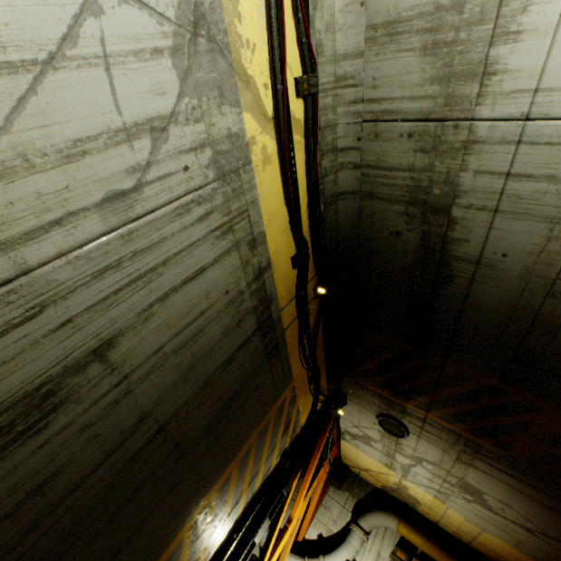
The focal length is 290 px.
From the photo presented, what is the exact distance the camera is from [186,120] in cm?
231

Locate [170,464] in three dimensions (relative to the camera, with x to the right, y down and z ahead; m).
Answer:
(-1.25, 2.10, 3.33)

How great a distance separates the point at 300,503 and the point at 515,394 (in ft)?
21.4

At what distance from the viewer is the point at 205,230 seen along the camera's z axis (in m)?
2.78

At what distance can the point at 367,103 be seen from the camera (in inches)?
144

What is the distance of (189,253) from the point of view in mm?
2708

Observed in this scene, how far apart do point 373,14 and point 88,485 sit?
5.43 metres

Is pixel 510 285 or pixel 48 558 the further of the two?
pixel 510 285

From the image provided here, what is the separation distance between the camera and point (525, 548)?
7135 millimetres

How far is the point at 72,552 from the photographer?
2608mm

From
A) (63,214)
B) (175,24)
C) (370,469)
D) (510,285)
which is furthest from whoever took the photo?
(370,469)

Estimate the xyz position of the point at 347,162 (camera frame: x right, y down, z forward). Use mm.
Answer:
(975, -1719, 4211)

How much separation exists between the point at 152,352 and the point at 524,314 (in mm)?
4721

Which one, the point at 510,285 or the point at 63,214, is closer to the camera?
the point at 63,214

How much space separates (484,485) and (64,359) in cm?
879

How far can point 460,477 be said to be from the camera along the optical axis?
7056mm

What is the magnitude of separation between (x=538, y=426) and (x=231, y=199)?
6165 mm

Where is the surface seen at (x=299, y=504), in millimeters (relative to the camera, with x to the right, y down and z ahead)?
(534, 6322, 8225)

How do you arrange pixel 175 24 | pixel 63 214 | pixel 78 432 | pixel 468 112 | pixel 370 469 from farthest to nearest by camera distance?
pixel 370 469 > pixel 468 112 > pixel 78 432 > pixel 175 24 > pixel 63 214

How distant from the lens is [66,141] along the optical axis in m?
1.75

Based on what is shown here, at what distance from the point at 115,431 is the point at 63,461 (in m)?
0.39

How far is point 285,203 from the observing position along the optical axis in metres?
3.63

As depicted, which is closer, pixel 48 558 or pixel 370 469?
pixel 48 558
